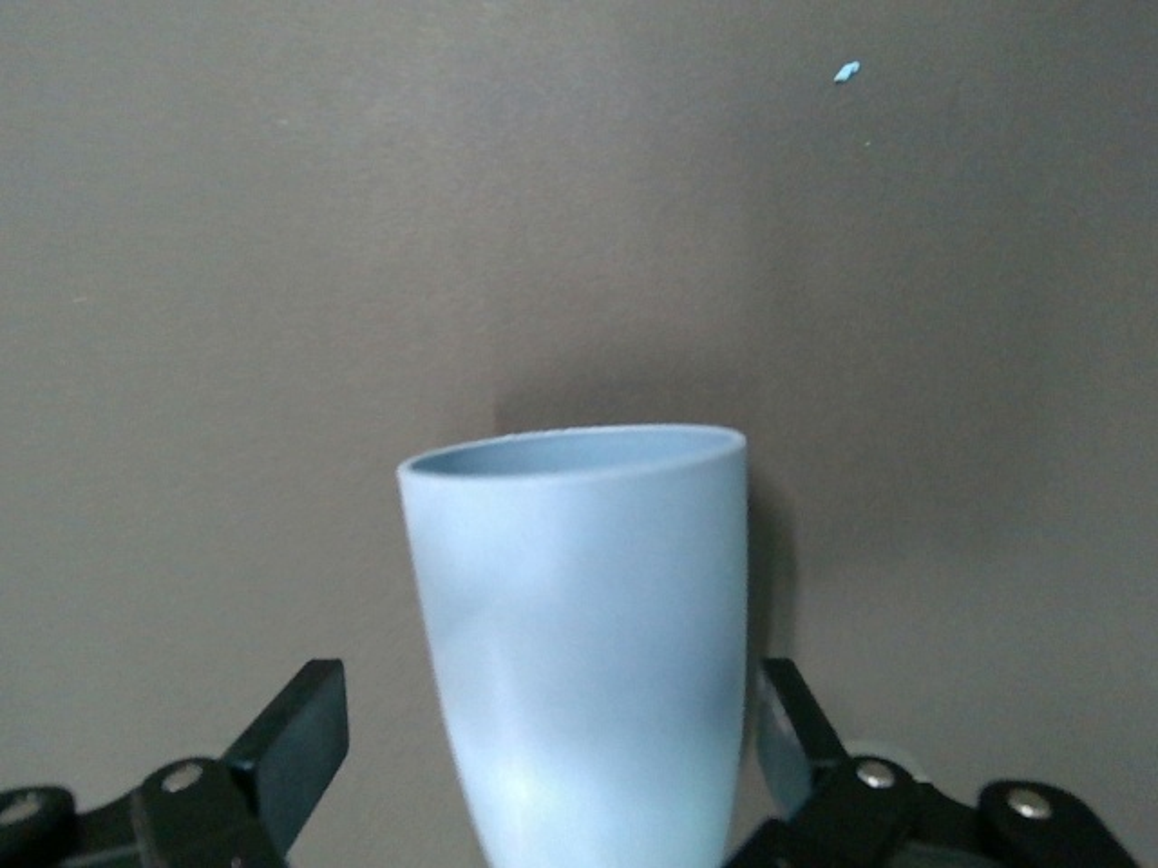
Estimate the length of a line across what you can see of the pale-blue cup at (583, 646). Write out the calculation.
Actual size ≈ 7.4 cm
Opposite edges: (429, 646), (744, 646)
Size in pixels = 744 − 429 = 315 px
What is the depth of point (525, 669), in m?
0.14
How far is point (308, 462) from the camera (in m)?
0.21
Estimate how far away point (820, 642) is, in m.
0.20
